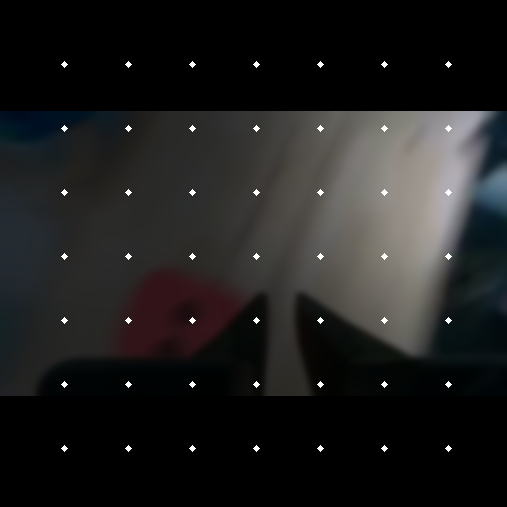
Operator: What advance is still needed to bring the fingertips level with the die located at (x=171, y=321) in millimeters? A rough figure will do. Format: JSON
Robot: {"estimate_mm": 114}
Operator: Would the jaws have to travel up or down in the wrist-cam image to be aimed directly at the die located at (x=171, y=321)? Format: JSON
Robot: {"estimate": "down"}
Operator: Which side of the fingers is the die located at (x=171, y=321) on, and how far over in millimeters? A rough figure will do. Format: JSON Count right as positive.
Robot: {"right_mm": -92}
